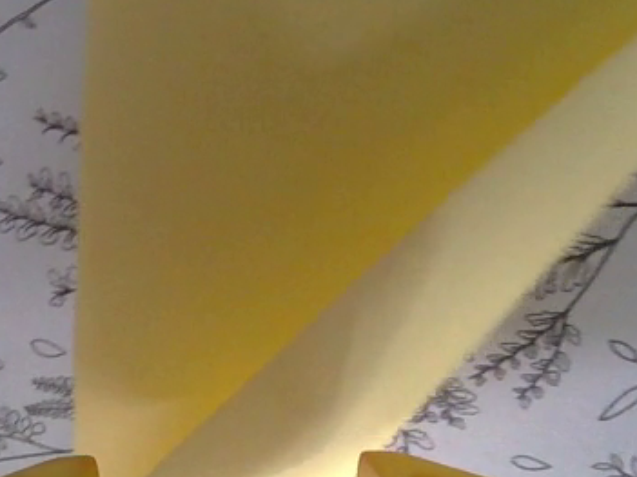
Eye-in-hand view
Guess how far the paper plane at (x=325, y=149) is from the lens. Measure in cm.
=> 10.9 cm
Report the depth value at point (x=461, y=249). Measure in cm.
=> 11.1 cm
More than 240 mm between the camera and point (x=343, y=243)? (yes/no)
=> no
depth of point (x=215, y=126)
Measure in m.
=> 0.112 m
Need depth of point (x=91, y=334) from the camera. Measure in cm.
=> 12.7 cm
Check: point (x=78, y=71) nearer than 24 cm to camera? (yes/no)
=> yes
